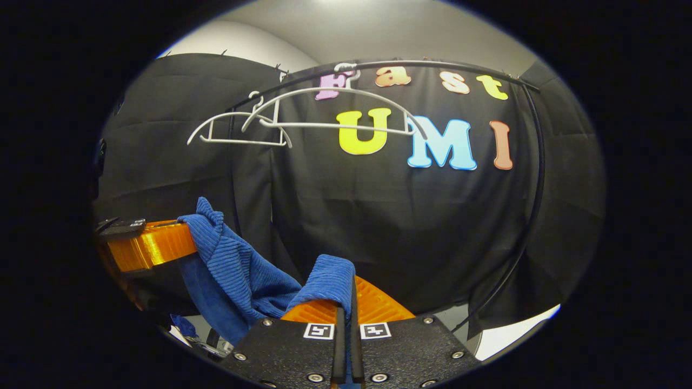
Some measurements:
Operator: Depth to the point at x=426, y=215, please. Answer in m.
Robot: 0.766 metres
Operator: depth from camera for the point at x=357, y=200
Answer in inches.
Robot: 33.9 inches
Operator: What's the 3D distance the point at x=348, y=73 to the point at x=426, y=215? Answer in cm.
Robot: 110.4 centimetres
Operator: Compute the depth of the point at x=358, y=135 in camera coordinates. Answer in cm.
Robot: 85.4 centimetres
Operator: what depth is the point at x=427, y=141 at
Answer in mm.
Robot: 741 millimetres
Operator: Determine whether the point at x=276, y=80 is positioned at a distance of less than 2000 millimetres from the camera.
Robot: Yes
